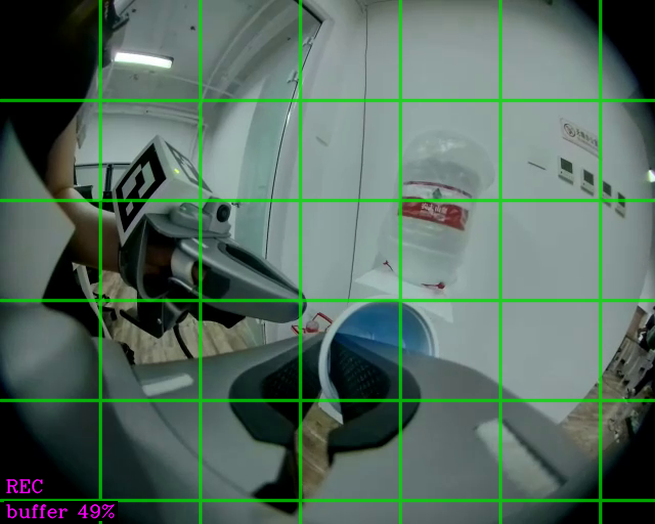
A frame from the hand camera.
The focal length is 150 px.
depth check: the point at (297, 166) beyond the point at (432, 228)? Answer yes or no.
Yes.
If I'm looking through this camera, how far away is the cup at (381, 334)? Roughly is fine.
123 mm.
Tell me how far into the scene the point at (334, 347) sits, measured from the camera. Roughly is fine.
94 mm.
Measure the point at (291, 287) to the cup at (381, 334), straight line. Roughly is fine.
88 mm.
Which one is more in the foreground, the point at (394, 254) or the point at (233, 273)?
The point at (233, 273).
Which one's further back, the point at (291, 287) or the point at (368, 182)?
The point at (368, 182).
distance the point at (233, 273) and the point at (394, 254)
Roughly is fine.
450 mm.
